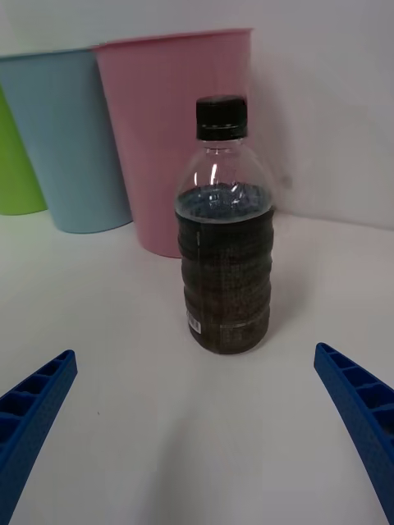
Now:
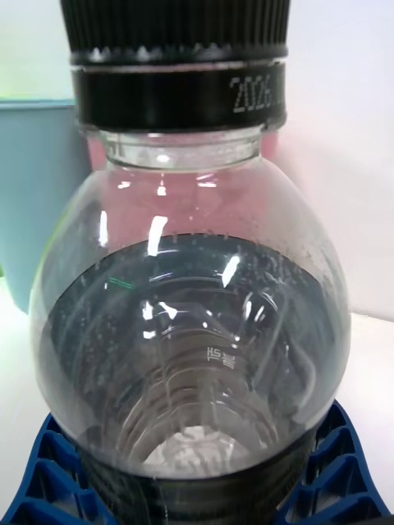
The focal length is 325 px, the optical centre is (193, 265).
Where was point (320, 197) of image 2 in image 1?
[299, 117]
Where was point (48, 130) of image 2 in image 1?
[70, 70]
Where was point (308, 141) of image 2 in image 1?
[286, 66]
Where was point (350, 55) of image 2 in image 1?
out of view
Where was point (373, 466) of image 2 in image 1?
[320, 308]
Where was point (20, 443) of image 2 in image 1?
[63, 301]
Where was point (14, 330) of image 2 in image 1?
[54, 242]
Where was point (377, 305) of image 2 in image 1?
[354, 212]
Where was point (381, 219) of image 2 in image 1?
[351, 131]
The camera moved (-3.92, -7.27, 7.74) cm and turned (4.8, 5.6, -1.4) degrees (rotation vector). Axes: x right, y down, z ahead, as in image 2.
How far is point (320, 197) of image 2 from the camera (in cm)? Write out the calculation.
In image 1: (299, 117)
Lens distortion: small
Without the rotation = (299, 117) rotated by (-4.8, -5.6, 1.4) degrees = (265, 154)
Disparity in x = 265 - 320 = -55 px
Pixels from centre = 265 - 193 = 72 px
Depth = (focal length × move right - pixels from centre × move ahead) / disparity = (325 × (-3.92) - 72 × 7.74) / (-55) = (-1274 - 557.28) / (-55) = -1831.28 / (-55) = 33.3 cm
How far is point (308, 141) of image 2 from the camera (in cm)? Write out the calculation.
In image 1: (286, 66)
Lens distortion: small
Without the rotation = (286, 66) rotated by (-4.8, -5.6, 1.4) degrees = (253, 107)
Disparity in x = 253 - 308 = -55 px
Pixels from centre = 253 - 193 = 60 px
Depth = (focal length × move right - pixels from centre × move ahead) / disparity = (325 × (-3.92) - 60 × 7.74) / (-55) = (-1274 - 464.4) / (-55) = -1738.4 / (-55) = 31.6 cm
